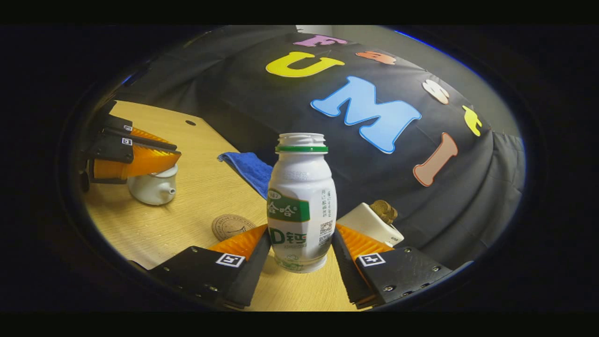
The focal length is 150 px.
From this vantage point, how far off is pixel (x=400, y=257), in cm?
6.8 cm.
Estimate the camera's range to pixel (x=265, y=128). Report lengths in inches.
Its depth is about 23.0 in.
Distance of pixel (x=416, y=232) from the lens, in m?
Roughly 0.428 m.
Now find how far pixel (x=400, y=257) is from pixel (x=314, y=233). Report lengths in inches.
2.7 in or so.
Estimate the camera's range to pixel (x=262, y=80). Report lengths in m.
It's 0.554 m away.
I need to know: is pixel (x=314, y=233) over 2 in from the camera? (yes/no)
Yes
